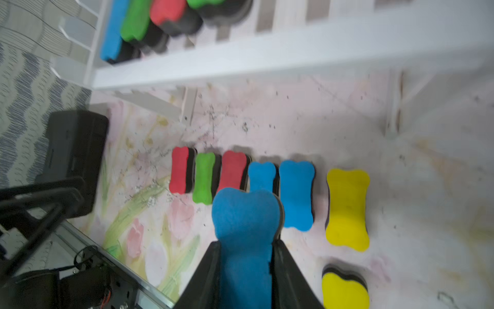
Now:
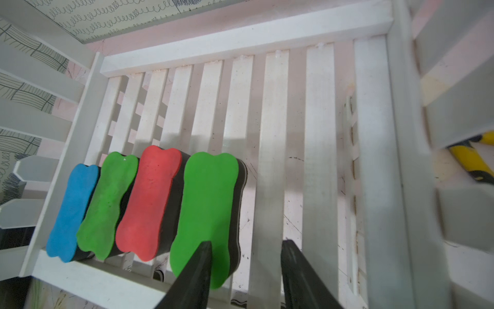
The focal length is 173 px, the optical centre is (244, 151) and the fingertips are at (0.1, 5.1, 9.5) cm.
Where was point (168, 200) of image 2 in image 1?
out of view
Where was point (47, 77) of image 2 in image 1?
out of view
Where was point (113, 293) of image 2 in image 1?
[149, 68]
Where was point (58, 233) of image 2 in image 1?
[107, 41]
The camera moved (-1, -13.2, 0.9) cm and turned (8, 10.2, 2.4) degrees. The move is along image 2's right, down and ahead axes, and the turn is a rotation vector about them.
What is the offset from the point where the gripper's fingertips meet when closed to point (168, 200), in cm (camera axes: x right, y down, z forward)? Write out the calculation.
Match in image 1: out of view, so can't triangulate
Depth by eye ~ 11.6 cm
Right of the camera ~ -5.1 cm
Down from the camera ~ 3.1 cm
Offset = (right, down, depth) - fingertips = (-5.1, 3.1, 11.6) - (0.1, 5.1, 9.5) = (-5.2, -2.0, 2.1) cm
Would closing now pinch that exact spot? no
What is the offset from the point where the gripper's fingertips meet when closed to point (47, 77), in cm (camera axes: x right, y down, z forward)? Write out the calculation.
Match in image 1: out of view, so can't triangulate
Depth by eye ~ 15.9 cm
Right of the camera ~ -18.2 cm
Down from the camera ~ -6.3 cm
Offset = (right, down, depth) - fingertips = (-18.2, -6.3, 15.9) - (0.1, 5.1, 9.5) = (-18.3, -11.4, 6.4) cm
Would closing now pinch that exact spot? no
